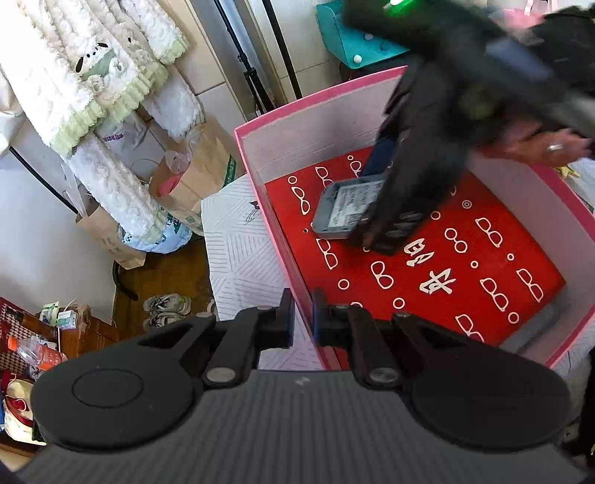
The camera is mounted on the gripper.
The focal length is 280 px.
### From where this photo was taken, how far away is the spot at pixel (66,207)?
854mm

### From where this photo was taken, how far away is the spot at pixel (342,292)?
227mm

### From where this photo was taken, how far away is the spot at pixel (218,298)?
275mm

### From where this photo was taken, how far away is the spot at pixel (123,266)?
1061mm

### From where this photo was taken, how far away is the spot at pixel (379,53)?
712mm

